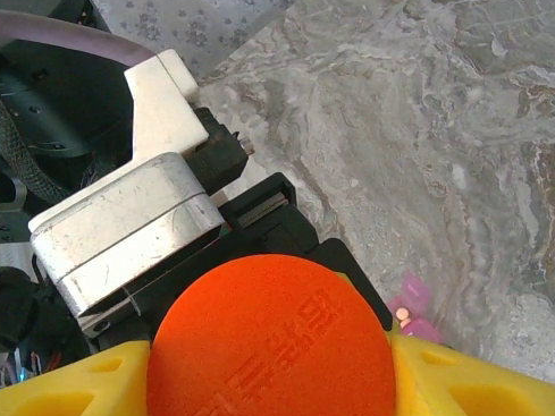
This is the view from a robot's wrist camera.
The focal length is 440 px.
The depth of the orange cap at (270, 359) is 3 inches.
Measured from the camera, point (499, 185) is 18 inches away.
The z-distance from the camera to point (318, 287) is 3 inches.
Judging by eye, point (418, 142) is 20 inches from the camera.
Seen from the camera, point (246, 358) lies at a depth of 3 inches.
From the viewpoint of this photo, point (274, 153) is 23 inches away.
Comparing how far point (284, 299) and point (30, 102) are from the camera, the nearer is point (284, 299).
